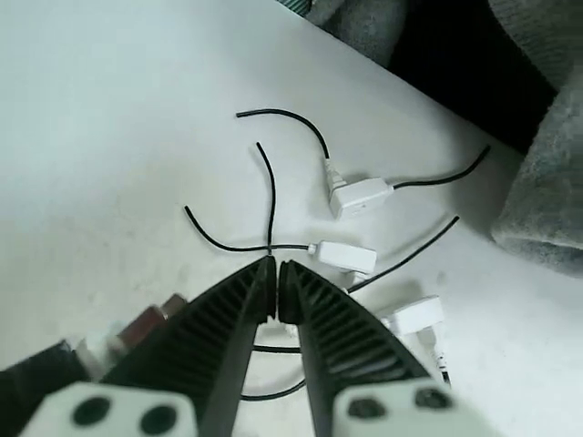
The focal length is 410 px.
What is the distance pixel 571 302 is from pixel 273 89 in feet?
1.15

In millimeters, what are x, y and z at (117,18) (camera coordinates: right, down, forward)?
(-204, -235, 502)

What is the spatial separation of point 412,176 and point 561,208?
0.14 metres

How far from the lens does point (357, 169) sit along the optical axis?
41.1 cm

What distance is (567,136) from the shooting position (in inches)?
11.21

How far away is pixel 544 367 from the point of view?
0.33 m

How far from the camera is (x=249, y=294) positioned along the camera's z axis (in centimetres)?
11.4

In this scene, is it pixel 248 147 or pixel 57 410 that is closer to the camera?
pixel 57 410

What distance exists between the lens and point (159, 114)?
44.4 cm

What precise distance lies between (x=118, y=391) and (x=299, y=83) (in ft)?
1.39

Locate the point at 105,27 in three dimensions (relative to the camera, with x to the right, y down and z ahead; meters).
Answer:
(-0.217, -0.221, 0.496)

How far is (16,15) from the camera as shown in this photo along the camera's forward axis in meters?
0.50

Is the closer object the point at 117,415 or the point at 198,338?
the point at 117,415

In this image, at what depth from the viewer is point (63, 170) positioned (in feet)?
1.36

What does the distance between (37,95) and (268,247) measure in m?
0.31

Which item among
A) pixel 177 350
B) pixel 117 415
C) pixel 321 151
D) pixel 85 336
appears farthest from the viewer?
pixel 321 151

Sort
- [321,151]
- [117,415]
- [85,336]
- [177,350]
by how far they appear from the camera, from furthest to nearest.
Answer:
[321,151] > [85,336] > [177,350] > [117,415]

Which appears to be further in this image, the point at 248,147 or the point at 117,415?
the point at 248,147

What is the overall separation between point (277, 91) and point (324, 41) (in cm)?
9.1

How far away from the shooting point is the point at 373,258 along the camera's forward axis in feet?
1.14

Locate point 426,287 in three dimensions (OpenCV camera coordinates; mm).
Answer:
(121, 64, 358)

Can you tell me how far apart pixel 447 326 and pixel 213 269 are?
8.06 inches

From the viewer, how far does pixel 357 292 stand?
35.5 cm
